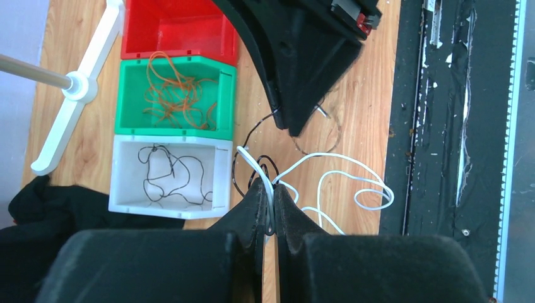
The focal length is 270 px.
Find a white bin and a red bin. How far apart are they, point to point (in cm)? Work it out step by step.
White bin: at (183, 205), depth: about 43.8 cm
Red bin: at (183, 28), depth: about 50.2 cm
Difference across the image: about 31.7 cm
Depth difference = 50.2 - 43.8 = 6.4 cm
Straight-line distance = sqrt(difference across the image^2 + depth difference^2) = sqrt(31.7^2 + 6.4^2) = 32.3 cm
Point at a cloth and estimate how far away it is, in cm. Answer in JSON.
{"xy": [52, 211], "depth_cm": 50.2}
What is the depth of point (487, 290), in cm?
37.4
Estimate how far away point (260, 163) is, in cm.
45.8
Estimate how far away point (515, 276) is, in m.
0.369
